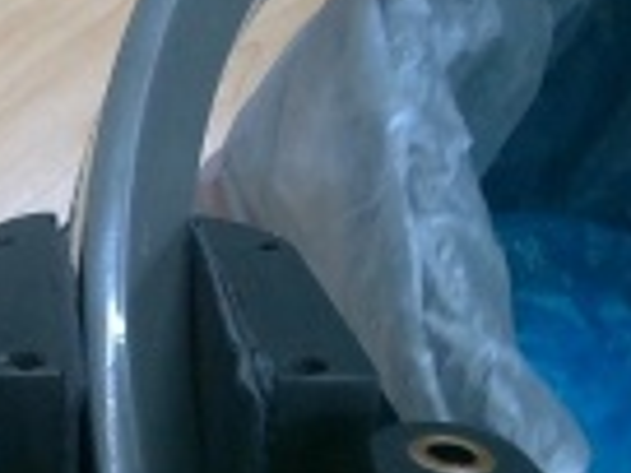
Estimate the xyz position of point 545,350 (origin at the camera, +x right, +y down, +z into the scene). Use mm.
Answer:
(70, 37, 347)

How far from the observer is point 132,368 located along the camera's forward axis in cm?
9.3

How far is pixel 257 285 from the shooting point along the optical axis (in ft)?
0.312

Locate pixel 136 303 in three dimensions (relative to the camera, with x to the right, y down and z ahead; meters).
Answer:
(-0.017, 0.006, 0.097)

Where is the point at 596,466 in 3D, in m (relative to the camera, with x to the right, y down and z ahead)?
(0.084, 0.073, 0.338)

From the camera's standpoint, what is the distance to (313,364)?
84 mm

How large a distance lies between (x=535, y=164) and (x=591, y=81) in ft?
0.107

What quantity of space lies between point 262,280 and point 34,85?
408 mm

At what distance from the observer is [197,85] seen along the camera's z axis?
116 mm

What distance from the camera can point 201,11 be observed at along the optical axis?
0.120m

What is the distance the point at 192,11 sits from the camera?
11.9cm

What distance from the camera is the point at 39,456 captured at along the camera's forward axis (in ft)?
0.260

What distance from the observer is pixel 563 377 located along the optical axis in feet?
1.134

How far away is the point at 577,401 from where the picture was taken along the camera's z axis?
13.54 inches
